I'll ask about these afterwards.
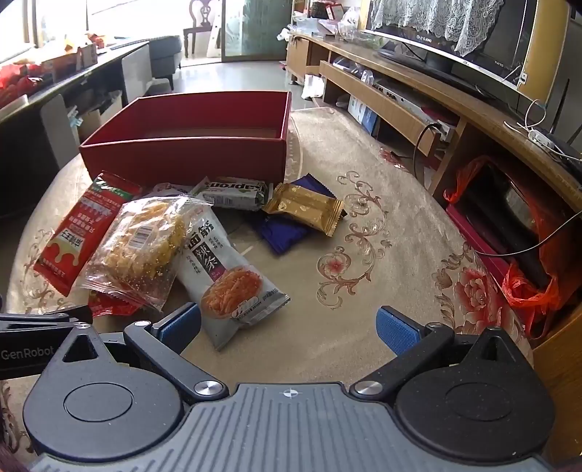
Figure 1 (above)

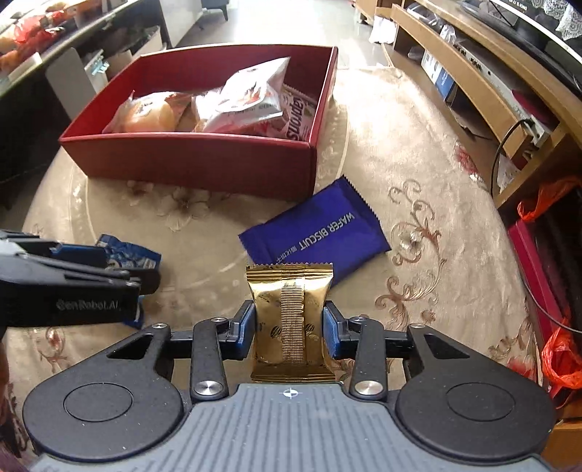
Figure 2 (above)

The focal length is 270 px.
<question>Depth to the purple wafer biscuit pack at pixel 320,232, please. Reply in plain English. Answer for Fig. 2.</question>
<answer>Estimated at 20.3 cm.</answer>
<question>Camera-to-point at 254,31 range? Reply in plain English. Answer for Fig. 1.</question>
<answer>Depth: 205.6 cm.</answer>
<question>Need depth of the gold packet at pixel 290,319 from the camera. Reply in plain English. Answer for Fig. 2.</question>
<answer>12.8 cm from the camera.</answer>
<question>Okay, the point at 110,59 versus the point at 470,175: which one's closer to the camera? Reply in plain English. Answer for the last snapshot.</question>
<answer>I'd say the point at 470,175.</answer>
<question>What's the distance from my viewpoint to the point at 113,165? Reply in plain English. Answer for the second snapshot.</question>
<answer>Its depth is about 22.4 cm.</answer>
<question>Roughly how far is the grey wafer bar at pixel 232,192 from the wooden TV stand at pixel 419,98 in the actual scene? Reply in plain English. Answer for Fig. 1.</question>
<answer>Looks like 54.3 cm.</answer>
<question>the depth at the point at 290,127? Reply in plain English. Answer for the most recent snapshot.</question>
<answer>22.6 cm from the camera.</answer>
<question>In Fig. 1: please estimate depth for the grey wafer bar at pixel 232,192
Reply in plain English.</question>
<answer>The camera is 26.0 cm from the grey wafer bar at pixel 232,192.</answer>
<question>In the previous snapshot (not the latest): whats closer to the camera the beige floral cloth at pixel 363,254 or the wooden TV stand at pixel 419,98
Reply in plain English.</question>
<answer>That would be the beige floral cloth.</answer>
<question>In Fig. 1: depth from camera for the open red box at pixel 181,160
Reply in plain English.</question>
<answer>Maybe 27.7 cm.</answer>
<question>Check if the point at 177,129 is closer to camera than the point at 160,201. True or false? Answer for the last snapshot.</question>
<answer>false</answer>
